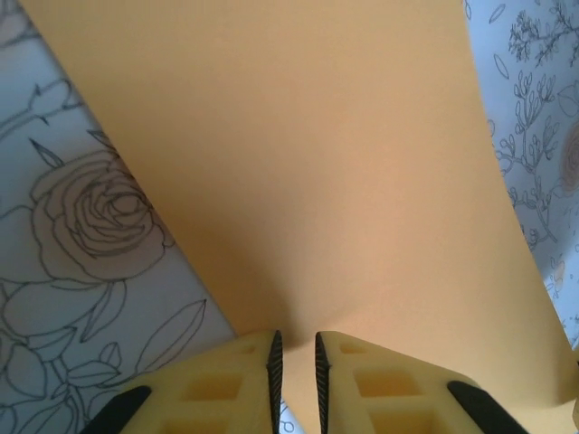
**How far does the camera sit from the sheet at (298, 163)? (Unit: centimetres)**
9.0 centimetres

**Which sits closer to the camera, the spot at (484, 124) or the spot at (166, 137), in this frame?**
The spot at (166, 137)

**Measure how far the spot at (205, 267) and the sheet at (298, 163) are from each other. (Unit: centimetres)**
3.4 centimetres

